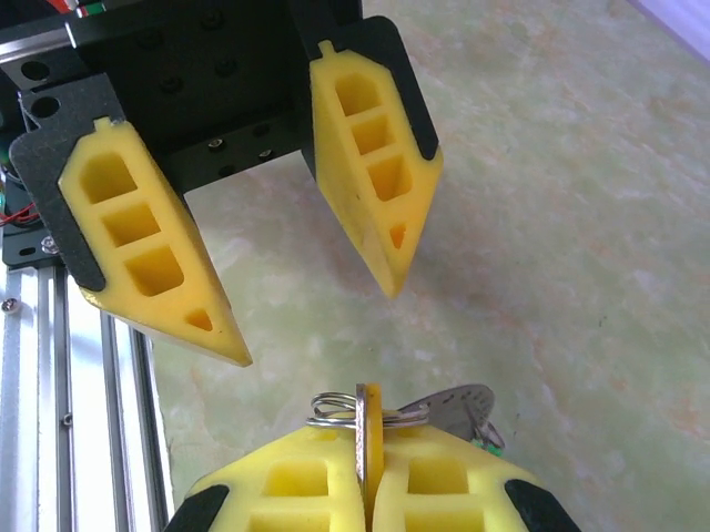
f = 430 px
Q: I need the depth offset of pixel [638, 262] relative to the key at [371, 413], please.
A: 30.3 cm
Q: Does pixel [551, 287] fall at a range of less than 50 cm from the camera? (Y/N)
A: Y
Q: the depth at pixel [135, 303]?
A: 9.8 cm
